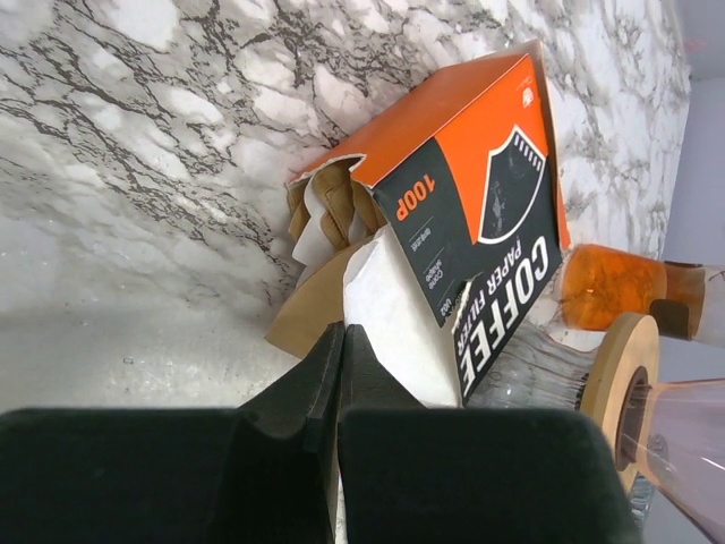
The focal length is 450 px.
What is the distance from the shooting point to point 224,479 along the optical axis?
0.034 metres

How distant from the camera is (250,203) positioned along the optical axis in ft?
0.601

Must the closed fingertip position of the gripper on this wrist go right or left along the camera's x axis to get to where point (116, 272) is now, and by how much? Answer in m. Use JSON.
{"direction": "left", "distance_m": 0.079}

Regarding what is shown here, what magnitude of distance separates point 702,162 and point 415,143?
79.6 cm

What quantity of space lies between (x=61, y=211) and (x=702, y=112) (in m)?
0.942

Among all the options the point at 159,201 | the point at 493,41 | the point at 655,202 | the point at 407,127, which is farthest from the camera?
the point at 655,202

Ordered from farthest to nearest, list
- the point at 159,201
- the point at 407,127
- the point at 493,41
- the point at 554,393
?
1. the point at 493,41
2. the point at 554,393
3. the point at 407,127
4. the point at 159,201

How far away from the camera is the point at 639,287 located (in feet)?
1.319

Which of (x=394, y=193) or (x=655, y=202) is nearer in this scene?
(x=394, y=193)

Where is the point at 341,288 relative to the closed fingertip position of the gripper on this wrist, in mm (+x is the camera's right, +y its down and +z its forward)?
(-3, -15, 21)

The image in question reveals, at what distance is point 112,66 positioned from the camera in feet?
0.465

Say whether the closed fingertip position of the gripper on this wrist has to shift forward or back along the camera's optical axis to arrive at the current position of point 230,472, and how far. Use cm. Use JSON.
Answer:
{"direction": "back", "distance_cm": 11.4}

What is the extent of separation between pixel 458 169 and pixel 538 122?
0.078 meters

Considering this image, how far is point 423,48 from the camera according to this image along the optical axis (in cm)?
24.6

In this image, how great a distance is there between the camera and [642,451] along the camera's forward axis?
23.8cm

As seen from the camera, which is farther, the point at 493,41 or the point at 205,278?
the point at 493,41

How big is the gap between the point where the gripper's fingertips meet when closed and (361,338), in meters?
0.021

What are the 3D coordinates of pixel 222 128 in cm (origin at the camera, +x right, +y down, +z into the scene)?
(-5.5, -5.7, 17.0)

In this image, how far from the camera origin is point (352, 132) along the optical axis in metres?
0.217

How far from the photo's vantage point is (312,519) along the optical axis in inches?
2.62

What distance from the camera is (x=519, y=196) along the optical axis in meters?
0.230

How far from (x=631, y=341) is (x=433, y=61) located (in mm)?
188

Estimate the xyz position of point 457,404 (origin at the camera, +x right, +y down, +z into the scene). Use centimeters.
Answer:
(4.4, 6.1, 21.3)

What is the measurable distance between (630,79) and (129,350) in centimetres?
58.0

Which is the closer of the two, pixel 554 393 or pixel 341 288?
pixel 341 288

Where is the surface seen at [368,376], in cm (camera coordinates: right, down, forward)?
(0.1, 2.2, 9.7)

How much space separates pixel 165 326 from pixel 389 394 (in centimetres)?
11.1
